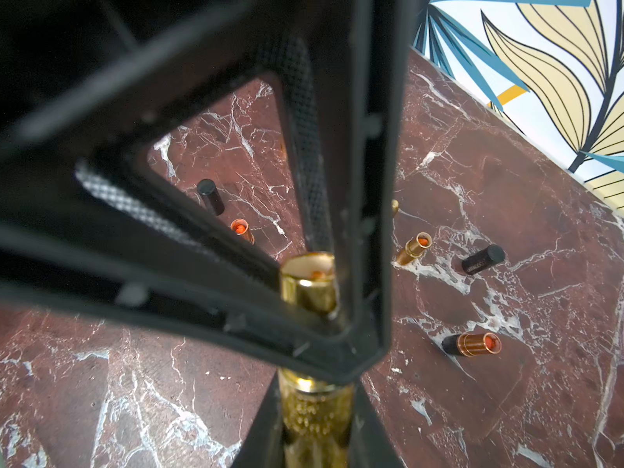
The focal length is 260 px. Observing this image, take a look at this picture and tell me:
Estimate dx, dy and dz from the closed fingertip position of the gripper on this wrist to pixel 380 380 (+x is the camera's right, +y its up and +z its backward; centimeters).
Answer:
(6.9, -9.1, -17.6)

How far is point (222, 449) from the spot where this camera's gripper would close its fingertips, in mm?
211

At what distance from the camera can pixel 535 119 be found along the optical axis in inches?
16.90

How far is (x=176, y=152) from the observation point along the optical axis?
0.356 meters

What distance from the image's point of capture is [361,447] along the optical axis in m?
0.062

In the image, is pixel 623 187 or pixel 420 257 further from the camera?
pixel 623 187

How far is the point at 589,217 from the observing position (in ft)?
1.222

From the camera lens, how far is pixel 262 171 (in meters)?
0.356

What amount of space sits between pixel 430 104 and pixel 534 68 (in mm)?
150

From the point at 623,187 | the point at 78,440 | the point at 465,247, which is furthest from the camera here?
the point at 623,187

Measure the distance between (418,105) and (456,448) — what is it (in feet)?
1.413

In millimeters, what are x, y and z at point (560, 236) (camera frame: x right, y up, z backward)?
(340, -3, -357)

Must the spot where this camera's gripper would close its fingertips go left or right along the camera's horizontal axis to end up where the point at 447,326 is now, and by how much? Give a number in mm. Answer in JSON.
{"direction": "right", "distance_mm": 152}

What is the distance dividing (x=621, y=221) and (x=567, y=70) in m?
0.217

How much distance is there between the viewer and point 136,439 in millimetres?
237

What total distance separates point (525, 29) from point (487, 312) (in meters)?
0.388

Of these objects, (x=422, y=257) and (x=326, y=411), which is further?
(x=422, y=257)

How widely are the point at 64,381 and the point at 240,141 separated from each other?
0.309 meters

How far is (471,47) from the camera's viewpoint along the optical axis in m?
0.445

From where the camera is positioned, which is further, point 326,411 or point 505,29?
point 505,29

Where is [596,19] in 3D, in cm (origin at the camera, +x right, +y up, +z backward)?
(35.9, 25.2, -32.6)

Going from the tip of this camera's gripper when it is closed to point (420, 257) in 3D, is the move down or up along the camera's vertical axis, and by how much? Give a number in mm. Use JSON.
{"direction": "up", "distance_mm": 22}

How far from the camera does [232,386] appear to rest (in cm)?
25.9

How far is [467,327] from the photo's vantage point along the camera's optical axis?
300 mm

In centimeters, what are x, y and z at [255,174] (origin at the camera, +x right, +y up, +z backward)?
(-7.6, 7.5, -35.4)

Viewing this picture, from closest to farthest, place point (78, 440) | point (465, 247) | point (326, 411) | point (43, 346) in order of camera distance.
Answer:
point (326, 411)
point (78, 440)
point (43, 346)
point (465, 247)

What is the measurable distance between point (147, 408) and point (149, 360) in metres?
0.038
